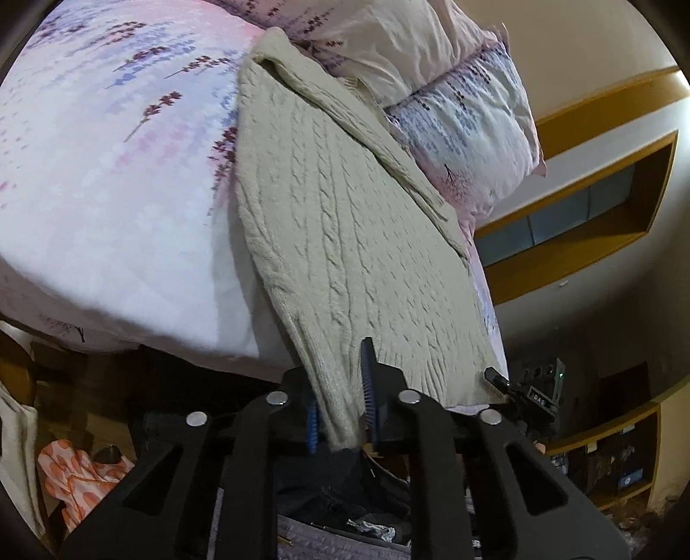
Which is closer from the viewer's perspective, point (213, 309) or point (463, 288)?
point (213, 309)

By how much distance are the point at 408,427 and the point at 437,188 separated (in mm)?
599

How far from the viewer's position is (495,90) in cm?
39.7

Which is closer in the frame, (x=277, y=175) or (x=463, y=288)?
(x=277, y=175)

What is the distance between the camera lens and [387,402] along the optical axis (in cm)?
7.9

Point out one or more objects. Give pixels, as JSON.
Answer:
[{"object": "orange patterned cloth", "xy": [73, 478]}, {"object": "beige cable-knit sweater", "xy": [345, 207]}]

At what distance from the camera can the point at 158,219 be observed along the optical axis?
3.56 inches

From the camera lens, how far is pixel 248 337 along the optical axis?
0.112m

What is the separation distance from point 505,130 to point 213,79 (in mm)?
598

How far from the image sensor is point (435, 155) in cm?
49.1

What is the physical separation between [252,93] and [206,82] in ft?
0.126

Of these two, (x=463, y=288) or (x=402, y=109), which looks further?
(x=402, y=109)

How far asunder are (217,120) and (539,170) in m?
0.880

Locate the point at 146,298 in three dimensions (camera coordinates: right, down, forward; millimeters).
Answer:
(-74, 7, 80)

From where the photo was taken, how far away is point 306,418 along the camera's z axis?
72 millimetres

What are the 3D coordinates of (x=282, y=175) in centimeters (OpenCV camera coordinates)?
(-3.9, -6.6, 15.5)

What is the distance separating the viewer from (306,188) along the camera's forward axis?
0.557ft

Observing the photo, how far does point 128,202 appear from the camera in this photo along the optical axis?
7.9 cm
